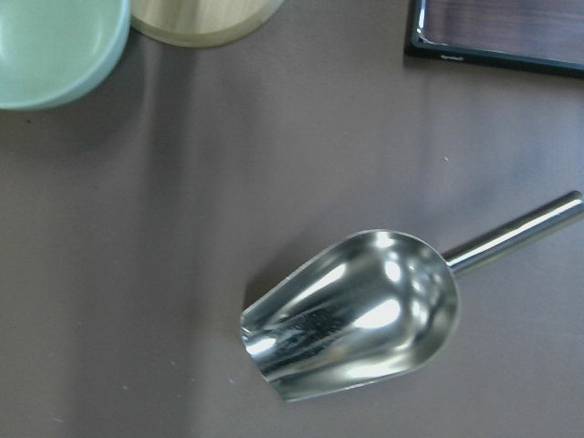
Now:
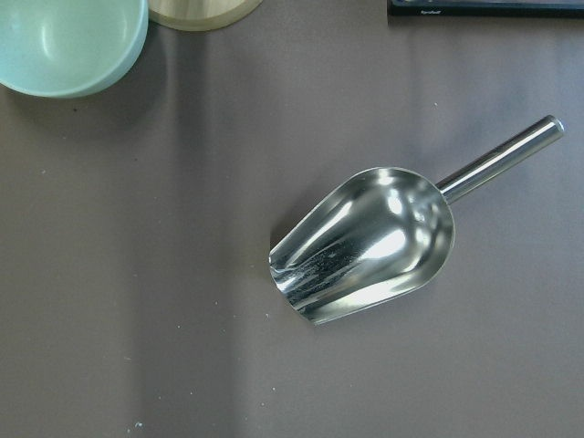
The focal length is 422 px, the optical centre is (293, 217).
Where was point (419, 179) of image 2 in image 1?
[423, 246]
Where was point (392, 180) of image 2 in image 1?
[392, 243]
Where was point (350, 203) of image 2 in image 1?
[343, 264]
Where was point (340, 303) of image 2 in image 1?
[320, 378]
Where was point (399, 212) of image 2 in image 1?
[396, 279]
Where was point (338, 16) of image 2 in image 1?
[347, 49]
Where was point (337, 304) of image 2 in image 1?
[315, 379]
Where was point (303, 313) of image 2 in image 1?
[275, 386]
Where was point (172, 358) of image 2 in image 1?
[116, 423]
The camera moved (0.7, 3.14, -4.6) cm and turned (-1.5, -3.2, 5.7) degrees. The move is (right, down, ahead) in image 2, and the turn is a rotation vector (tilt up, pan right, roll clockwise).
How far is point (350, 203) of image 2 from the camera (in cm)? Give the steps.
In image 1: (343, 264)
Lens distortion: small
With the camera's turn undone = (343, 264) rotated by (1.5, 3.2, -5.7) degrees = (371, 247)
Disparity in y = 247 - 203 = 44 px
Pixels from centre = 247 - 217 = 30 px
Depth = (focal length * move down - pixels from centre * move ahead) / disparity = (422 * 3.14 - 30 * (-4.6)) / 44 = (1325.08 - (-138)) / 44 = 1463.08 / 44 = 33.3 cm
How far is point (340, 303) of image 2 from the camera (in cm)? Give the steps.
In image 1: (320, 378)
Lens distortion: small
With the camera's turn undone = (320, 378) rotated by (1.5, 3.2, -5.7) degrees = (359, 362)
Disparity in y = 362 - 303 = 59 px
Pixels from centre = 362 - 217 = 145 px
Depth = (focal length * move down - pixels from centre * move ahead) / disparity = (422 * 3.14 - 145 * (-4.6)) / 59 = (1325.08 - (-667)) / 59 = 1992.08 / 59 = 33.8 cm
